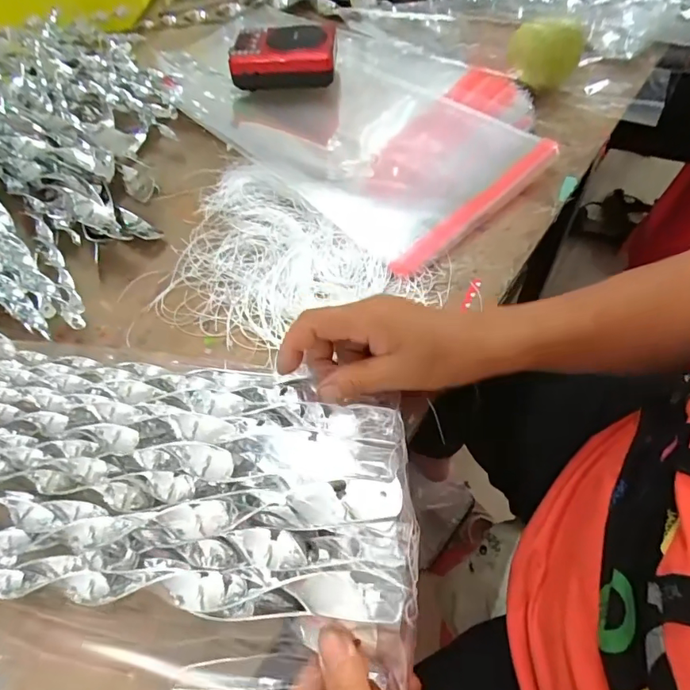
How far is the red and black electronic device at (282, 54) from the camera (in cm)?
55.2
